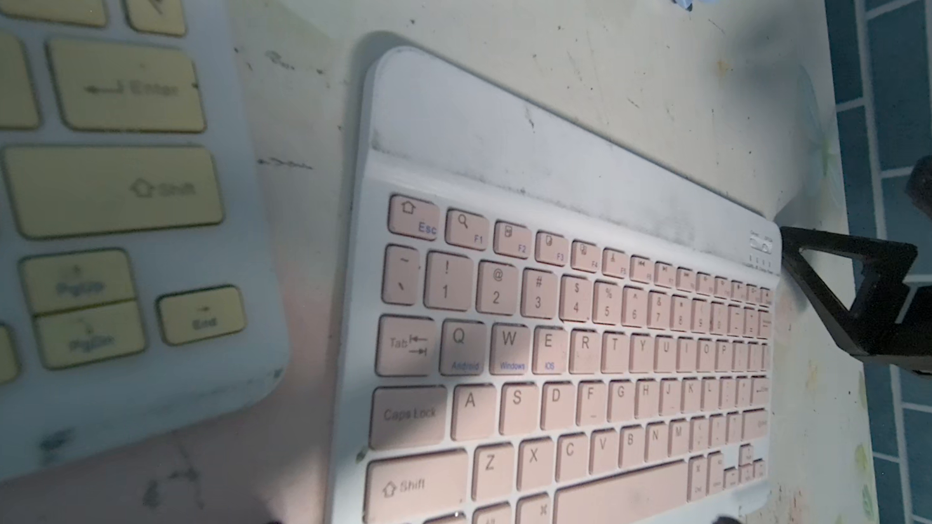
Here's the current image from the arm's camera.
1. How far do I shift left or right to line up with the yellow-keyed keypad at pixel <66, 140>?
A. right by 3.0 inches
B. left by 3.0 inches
B
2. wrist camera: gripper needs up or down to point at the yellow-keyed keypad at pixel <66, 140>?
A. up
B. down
A
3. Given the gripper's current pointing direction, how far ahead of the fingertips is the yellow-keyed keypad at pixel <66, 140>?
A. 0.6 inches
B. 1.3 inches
A
